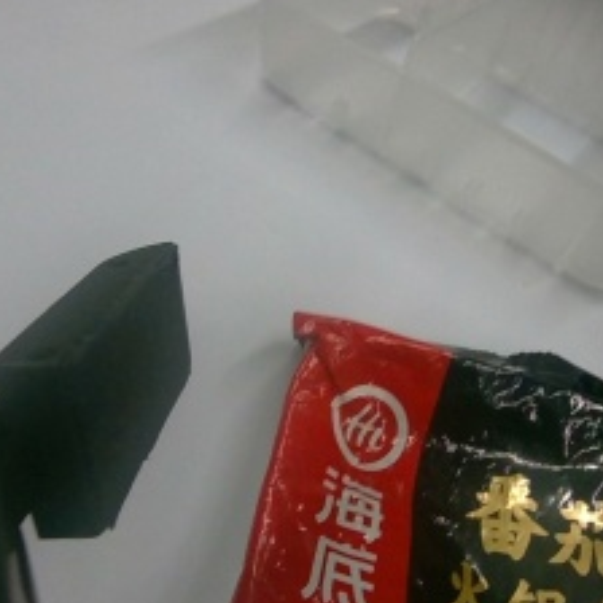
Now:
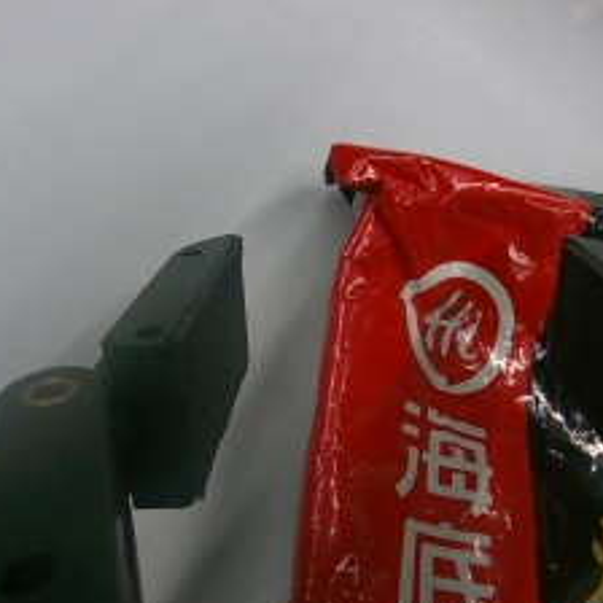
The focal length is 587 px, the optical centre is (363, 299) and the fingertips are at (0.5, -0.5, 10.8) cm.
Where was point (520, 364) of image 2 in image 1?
[411, 455]
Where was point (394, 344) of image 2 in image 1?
[324, 431]
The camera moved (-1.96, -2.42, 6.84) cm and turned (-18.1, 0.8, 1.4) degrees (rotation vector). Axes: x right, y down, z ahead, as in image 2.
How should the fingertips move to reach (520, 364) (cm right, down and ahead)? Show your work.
In image 1: (411, 455)
Lens distortion: small
Without the rotation = (411, 455) rotated by (18.1, -0.8, -1.4) degrees = (403, 265)
Shift in x = 403 - 520 = -117 px
Pixels from centre = 403 - 363 = 40 px
Depth = (focal length * move right - pixels from centre * move ahead) / shift = (587 * (-1.96) - 40 * 6.84) / (-117) = (-1150.52 - 273.6) / (-117) = -1424.12 / (-117) = 12.2 cm
Right of the camera = (x - centre x) * depth / focal length = (520 - 363) * 12.2 / 587 = 3.3 cm
Down from the camera = (y - centre y) * depth / focal length = (364 - 299) * 12.2 / 587 = 1.4 cm
Offset = (right, down, depth) - fingertips = (3.3, 1.4, 12.2) - (0.5, -0.5, 10.8) = (2.8, 1.9, 1.4) cm
Between the fingers? no
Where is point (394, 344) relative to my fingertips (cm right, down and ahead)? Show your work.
In image 1: (324, 431)
Lens distortion: small
Without the rotation = (324, 431) rotated by (18.1, -0.8, -1.4) degrees = (317, 244)
Shift in y = 244 - 344 = -100 px
Pixels from centre = 244 - 299 = -55 px
Depth = (focal length * move down - pixels from centre * move ahead) / shift = (587 * (-2.42) - (-55) * 6.84) / (-100) = (-1420.54 - (-376.2)) / (-100) = -1044.34 / (-100) = 10.4 cm
Right of the camera = (x - centre x) * depth / focal length = (394 - 363) * 10.4 / 587 = 0.5 cm
Down from the camera = (y - centre y) * depth / focal length = (344 - 299) * 10.4 / 587 = 0.8 cm
Offset = (right, down, depth) - fingertips = (0.5, 0.8, 10.4) - (0.5, -0.5, 10.8) = (0.0, 1.3, -0.4) cm
Between the fingers? maybe
